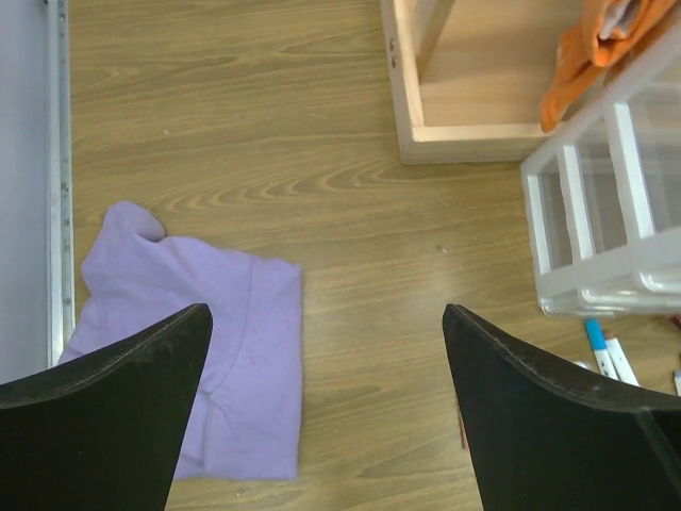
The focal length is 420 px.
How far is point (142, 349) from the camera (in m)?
0.10
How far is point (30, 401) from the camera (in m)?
0.07
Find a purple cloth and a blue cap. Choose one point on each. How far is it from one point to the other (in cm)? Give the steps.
Purple cloth: pixel (143, 276), depth ≈ 36.1 cm
Blue cap: pixel (592, 325), depth ≈ 42.0 cm
Offset across the image ≈ 43.0 cm
Depth offset = 42.0 − 36.1 = 5.9 cm
Straight-line distance = √(offset across the image² + depth offset²) = √(43.0² + 5.9²) = 43.4 cm
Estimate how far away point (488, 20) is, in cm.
49.7
